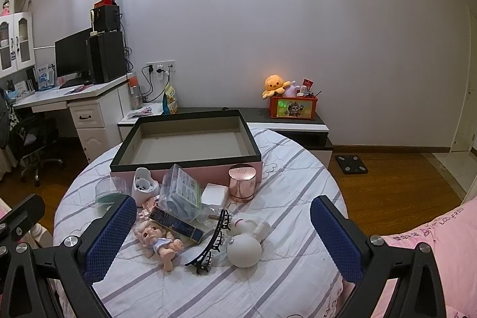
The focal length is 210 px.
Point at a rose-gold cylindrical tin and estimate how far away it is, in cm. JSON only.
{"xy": [242, 187], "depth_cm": 32.9}
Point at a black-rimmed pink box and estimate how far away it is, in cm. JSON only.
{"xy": [206, 143], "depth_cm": 51.3}
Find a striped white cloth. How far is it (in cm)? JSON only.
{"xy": [285, 298], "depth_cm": 18.2}
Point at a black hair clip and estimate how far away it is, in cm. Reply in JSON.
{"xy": [203, 262], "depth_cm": 23.2}
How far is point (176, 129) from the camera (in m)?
0.56
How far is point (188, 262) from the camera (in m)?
0.24
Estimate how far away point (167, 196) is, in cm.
27.5
